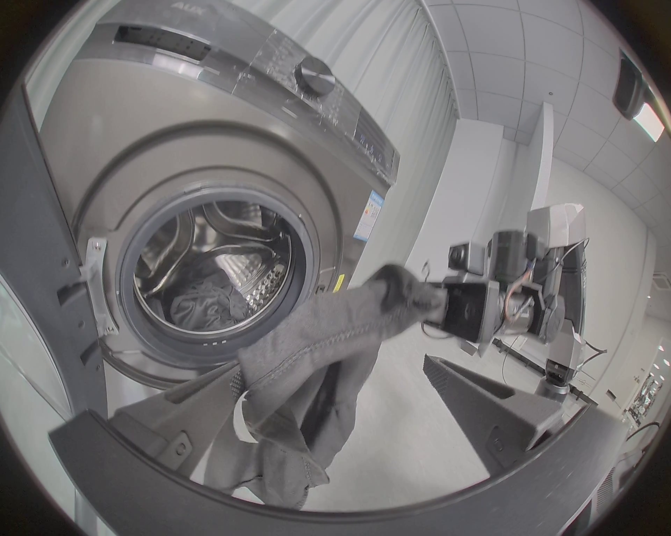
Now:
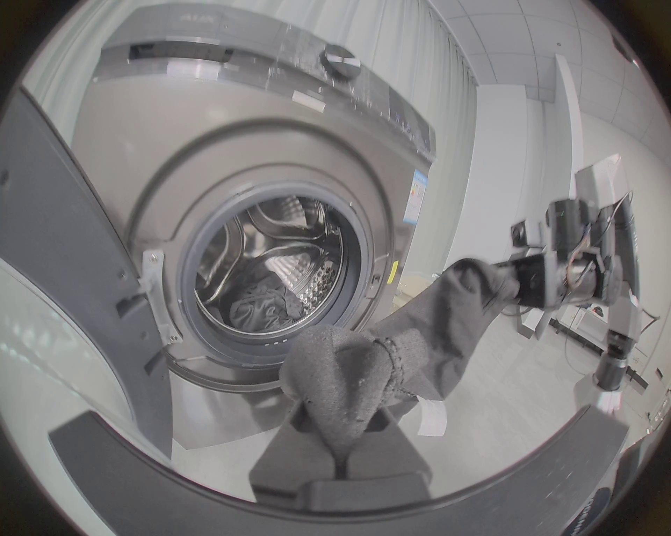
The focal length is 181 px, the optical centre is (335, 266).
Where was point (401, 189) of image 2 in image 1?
[354, 207]
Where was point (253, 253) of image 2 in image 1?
[202, 248]
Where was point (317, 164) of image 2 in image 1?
[271, 173]
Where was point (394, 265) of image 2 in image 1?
[339, 278]
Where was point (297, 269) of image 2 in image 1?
[247, 269]
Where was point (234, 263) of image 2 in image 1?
[182, 255]
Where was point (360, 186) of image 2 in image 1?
[313, 199]
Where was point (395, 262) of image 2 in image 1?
[341, 275]
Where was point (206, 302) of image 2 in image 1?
[148, 293]
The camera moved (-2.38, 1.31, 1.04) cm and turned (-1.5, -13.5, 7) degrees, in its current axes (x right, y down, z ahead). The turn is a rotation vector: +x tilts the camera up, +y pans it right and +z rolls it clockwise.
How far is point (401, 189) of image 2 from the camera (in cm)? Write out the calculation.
In image 1: (354, 207)
Lens distortion: too large to triangulate
Depth ≈ 33.2 cm
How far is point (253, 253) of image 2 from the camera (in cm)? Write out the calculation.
In image 1: (202, 248)
Lens distortion: too large to triangulate
Depth ≈ 50.0 cm
